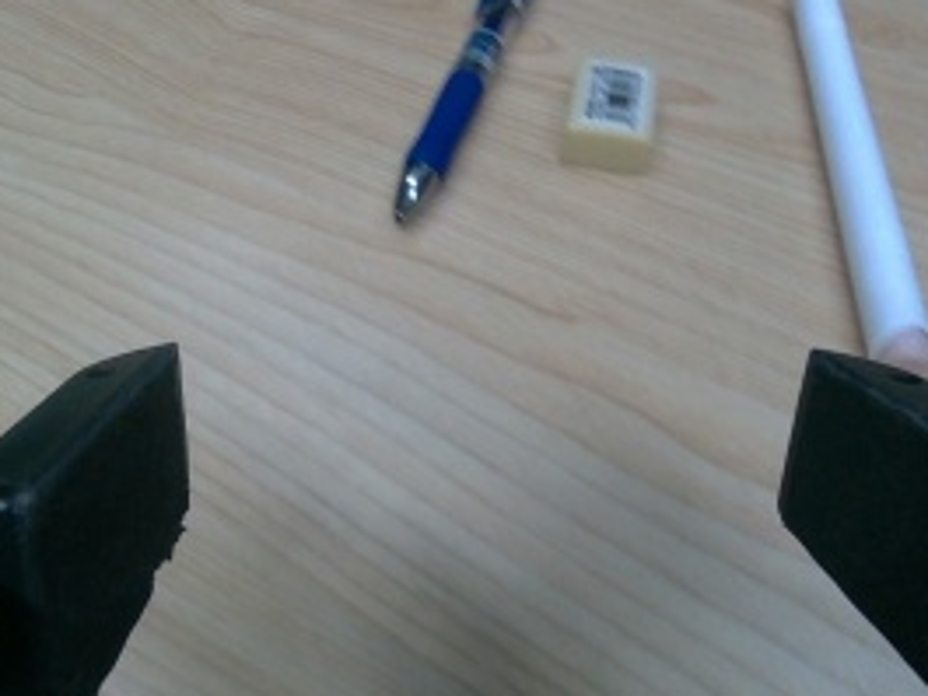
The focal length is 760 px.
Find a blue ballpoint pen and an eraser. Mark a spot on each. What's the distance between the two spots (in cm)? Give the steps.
Blue ballpoint pen: pixel (432, 162), depth ≈ 19.5 cm
Eraser: pixel (607, 141), depth ≈ 19.8 cm
Gap across the image ≈ 4.6 cm
Depth gap = 19.8 - 19.5 = 0.3 cm
Straight-line distance = sqrt(gap across the image^2 + depth gap^2) = sqrt(4.6^2 + 0.3^2) = 4.6 cm
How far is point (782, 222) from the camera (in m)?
0.196
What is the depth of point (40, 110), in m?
0.219
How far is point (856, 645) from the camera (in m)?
0.139
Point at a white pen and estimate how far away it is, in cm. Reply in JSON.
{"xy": [880, 267], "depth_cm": 17.4}
